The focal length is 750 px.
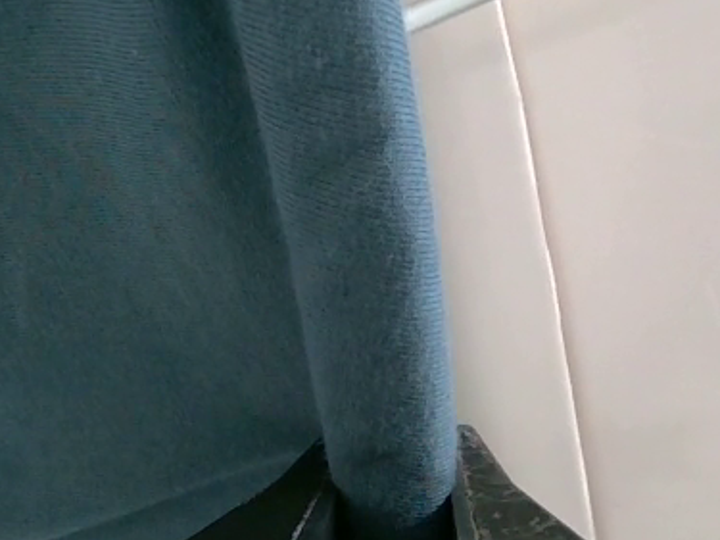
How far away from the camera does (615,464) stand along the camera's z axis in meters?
0.713

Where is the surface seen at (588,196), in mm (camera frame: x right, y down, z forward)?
(212, -67, 691)

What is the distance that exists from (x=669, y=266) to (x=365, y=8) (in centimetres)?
62.7

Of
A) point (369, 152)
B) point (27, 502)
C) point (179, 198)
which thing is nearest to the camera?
point (369, 152)

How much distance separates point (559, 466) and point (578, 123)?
0.340 meters

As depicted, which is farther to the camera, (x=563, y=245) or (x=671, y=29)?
(x=563, y=245)

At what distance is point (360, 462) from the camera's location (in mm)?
101

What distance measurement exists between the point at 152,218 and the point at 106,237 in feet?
0.037

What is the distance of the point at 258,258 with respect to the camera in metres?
0.140

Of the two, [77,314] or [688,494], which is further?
[688,494]

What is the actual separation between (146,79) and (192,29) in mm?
14

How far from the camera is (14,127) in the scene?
151mm

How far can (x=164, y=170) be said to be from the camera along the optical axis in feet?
0.471

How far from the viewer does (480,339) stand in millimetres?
779

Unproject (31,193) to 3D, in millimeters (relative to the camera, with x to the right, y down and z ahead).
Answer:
(-63, -14, 154)

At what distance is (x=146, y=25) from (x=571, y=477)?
70.5 centimetres

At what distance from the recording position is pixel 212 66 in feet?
0.432

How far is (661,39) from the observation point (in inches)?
24.96

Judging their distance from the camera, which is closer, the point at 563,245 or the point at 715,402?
the point at 715,402

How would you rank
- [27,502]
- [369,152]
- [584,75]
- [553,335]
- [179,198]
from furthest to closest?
[553,335]
[584,75]
[27,502]
[179,198]
[369,152]

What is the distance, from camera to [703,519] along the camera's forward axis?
66.9 cm

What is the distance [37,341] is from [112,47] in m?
0.061

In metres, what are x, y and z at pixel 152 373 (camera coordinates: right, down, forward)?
(-0.041, 0.021, 0.153)
